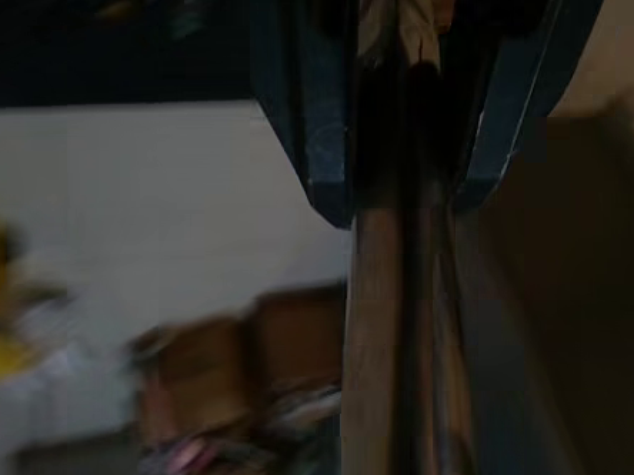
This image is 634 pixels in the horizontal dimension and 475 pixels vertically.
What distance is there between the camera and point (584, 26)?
0.065m

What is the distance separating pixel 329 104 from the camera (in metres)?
0.074

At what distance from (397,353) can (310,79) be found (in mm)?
35

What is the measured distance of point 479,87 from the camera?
70 mm

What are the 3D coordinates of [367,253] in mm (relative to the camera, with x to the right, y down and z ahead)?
(7, 2, 75)

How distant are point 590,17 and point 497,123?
1.6 cm

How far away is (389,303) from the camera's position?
0.071 meters

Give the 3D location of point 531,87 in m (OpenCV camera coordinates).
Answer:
(0.026, -0.018, 0.070)

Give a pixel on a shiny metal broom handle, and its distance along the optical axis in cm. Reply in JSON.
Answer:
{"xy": [404, 364], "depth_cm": 6.7}

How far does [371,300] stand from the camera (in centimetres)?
7.2

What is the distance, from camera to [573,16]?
0.211ft

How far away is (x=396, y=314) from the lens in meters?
0.070

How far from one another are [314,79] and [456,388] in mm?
41

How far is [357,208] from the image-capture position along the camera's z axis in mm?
81

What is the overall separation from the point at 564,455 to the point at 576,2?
0.912 meters
